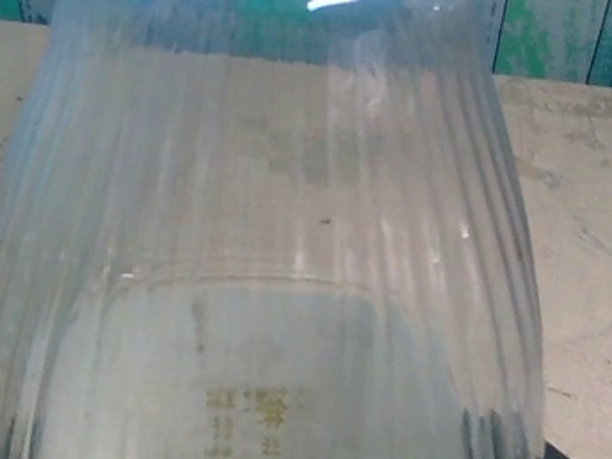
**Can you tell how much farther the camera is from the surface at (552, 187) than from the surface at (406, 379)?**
Approximately 0.345 meters.

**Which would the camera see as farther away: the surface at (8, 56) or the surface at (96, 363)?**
The more distant is the surface at (8, 56).

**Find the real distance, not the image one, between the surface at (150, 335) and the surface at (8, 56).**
That's roughly 0.570 meters.

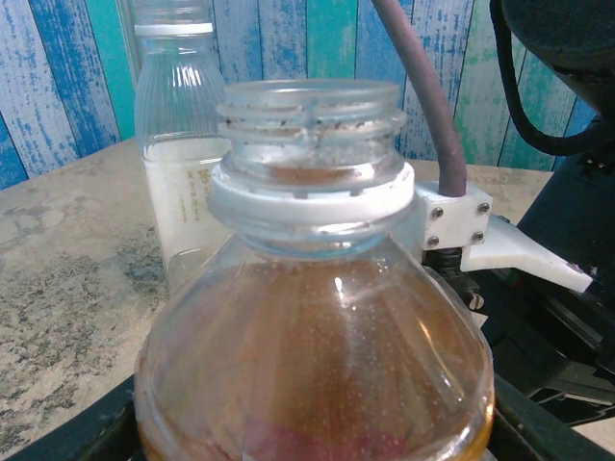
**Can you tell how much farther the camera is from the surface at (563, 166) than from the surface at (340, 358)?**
Approximately 0.092 meters.

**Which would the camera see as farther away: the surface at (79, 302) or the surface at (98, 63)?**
The more distant is the surface at (98, 63).

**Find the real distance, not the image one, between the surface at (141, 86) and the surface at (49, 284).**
That's roughly 0.204 meters.

